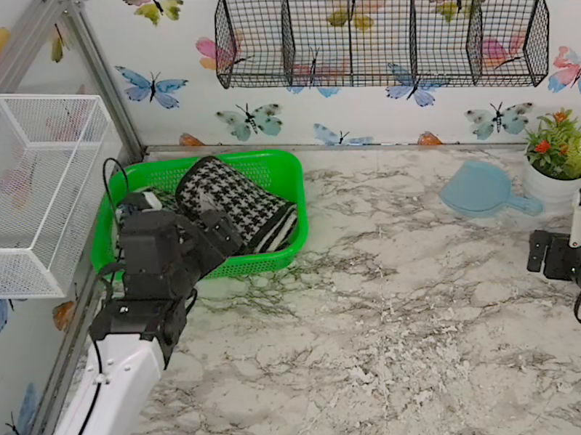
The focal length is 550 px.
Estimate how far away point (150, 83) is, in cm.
113.9
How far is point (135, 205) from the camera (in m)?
0.712
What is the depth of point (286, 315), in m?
0.972
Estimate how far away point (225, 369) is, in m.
0.910
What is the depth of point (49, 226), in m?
0.611
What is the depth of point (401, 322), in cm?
96.6
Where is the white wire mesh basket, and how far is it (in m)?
(16, 217), 0.619 m
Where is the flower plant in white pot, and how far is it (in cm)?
(561, 157), 100.8 cm
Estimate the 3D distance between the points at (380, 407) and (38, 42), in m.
0.799
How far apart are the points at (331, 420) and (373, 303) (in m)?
0.217
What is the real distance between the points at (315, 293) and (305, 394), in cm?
19.1
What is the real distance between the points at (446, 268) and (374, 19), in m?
0.476
